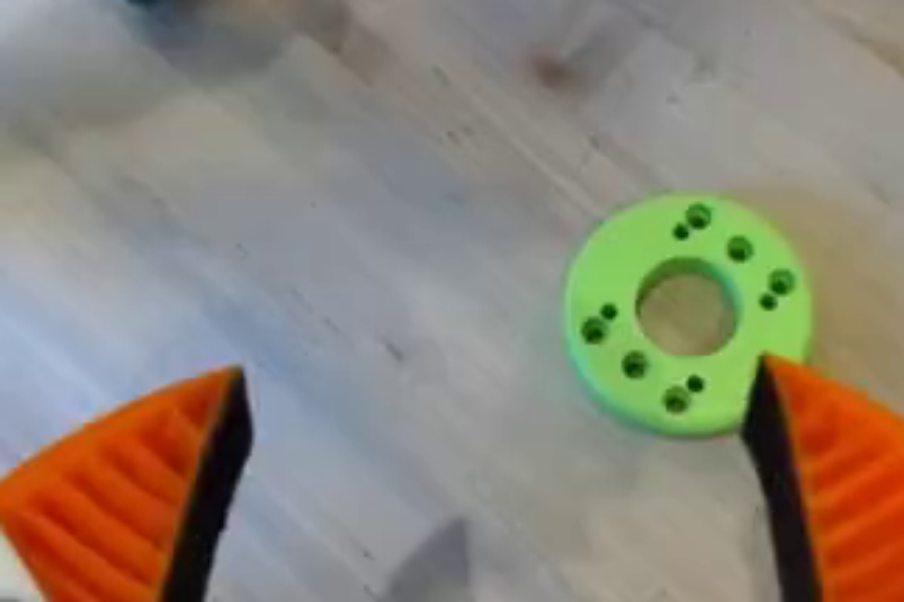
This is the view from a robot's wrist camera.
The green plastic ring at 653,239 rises 2.0 centimeters from the tabletop.
